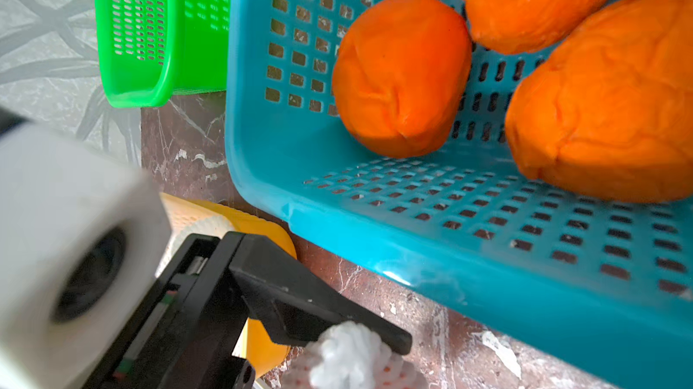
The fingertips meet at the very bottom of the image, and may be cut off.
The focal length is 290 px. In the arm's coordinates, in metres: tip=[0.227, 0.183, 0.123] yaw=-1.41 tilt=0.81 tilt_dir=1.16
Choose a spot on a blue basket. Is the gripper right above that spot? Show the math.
Blue basket: pixel (629, 287)
Going straight down, the gripper lands at: (344, 387)
Error right in the image ~ 0.066 m
Error up in the image ~ 0.039 m
Image right, in the arm's axes = (cos(yaw), sin(yaw)) = (cos(-1.41), sin(-1.41)) = (0.160, -0.987)
Image up, in the arm's axes = (-sin(yaw), cos(yaw)) = (0.987, 0.160)
Move = error right * image right + error up * image up = 0.066 * (0.160, -0.987) + 0.039 * (0.987, 0.160) = (0.049, -0.059) m
Target = tip + move = (0.227, 0.183) + (0.049, -0.059) = (0.276, 0.124) m
Distance to move = sqrt(0.049**2 + (-0.059)**2) = 0.077 m
Lined up (within 0.02 m)? 0.077 >= 0.02, so no
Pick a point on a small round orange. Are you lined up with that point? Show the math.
Small round orange: pixel (528, 2)
Going straight down, the gripper lands at: (344, 387)
Error right in the image ~ 0.037 m
Error up in the image ~ 0.127 m
Image right, in the arm's axes = (cos(yaw), sin(yaw)) = (cos(-1.41), sin(-1.41)) = (0.160, -0.987)
Image up, in the arm's axes = (-sin(yaw), cos(yaw)) = (0.987, 0.160)
Move = error right * image right + error up * image up = 0.037 * (0.160, -0.987) + 0.127 * (0.987, 0.160) = (0.131, -0.016) m
Target = tip + move = (0.227, 0.183) + (0.131, -0.016) = (0.358, 0.167) m
Distance to move = sqrt(0.131**2 + (-0.016)**2) = 0.132 m
Lined up (within 0.02 m)? 0.132 >= 0.02, so no
